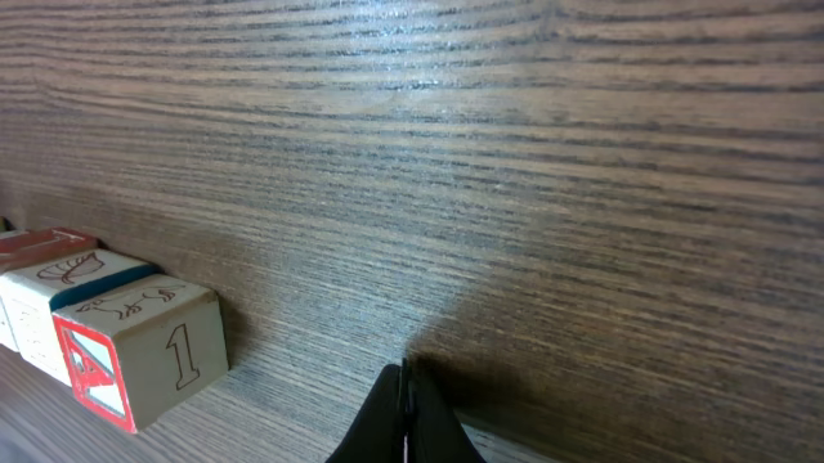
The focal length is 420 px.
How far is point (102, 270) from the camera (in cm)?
12.6
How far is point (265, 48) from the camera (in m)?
0.092
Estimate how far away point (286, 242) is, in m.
0.106
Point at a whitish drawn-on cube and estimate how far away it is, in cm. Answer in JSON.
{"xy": [142, 335], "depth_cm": 10.5}
